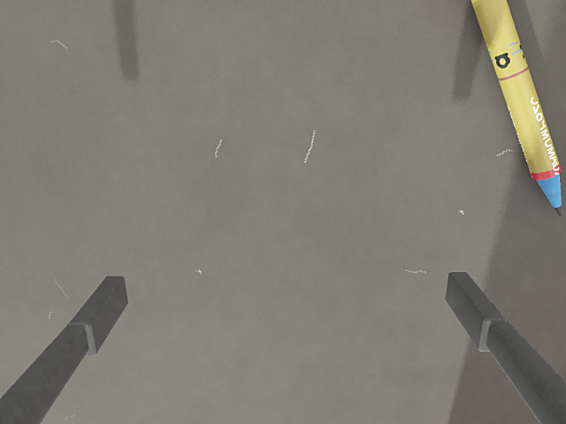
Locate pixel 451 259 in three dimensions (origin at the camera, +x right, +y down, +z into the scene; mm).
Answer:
(67, 19, 171)

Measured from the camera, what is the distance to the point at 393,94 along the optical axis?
0.152 metres

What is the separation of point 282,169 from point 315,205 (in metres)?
0.019

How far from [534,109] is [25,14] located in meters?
0.176

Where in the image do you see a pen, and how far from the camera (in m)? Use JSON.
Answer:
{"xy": [520, 95], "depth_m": 0.142}

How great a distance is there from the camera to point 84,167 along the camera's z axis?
164 millimetres

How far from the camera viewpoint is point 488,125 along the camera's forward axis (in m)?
0.154

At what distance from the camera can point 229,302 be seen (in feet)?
0.591

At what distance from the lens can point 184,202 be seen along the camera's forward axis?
0.167 metres

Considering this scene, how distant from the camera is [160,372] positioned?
192 millimetres

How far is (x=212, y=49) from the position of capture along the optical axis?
0.149 meters

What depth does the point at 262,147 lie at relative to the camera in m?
0.159

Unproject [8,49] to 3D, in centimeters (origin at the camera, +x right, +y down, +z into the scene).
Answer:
(-9.7, -5.7, 15.2)

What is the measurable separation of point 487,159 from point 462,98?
25 millimetres

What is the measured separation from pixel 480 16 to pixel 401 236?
80mm

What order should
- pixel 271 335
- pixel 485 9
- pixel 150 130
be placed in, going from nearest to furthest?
pixel 485 9 < pixel 150 130 < pixel 271 335

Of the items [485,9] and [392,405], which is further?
[392,405]

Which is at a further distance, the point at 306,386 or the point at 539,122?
the point at 306,386
